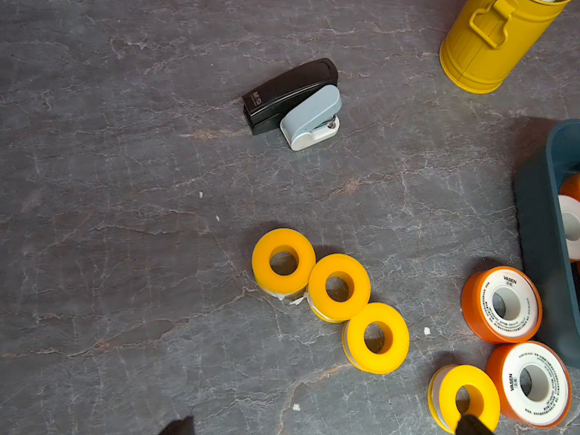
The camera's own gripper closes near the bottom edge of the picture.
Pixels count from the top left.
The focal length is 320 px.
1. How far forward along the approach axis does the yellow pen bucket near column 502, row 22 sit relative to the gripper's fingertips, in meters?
about 0.328 m
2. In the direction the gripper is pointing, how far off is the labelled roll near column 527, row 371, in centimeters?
about 17.6 cm
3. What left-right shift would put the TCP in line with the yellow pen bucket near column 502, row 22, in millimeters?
right by 183 mm
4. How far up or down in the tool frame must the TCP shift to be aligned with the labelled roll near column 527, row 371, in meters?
down by 0.161 m
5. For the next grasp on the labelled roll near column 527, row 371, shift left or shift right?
right
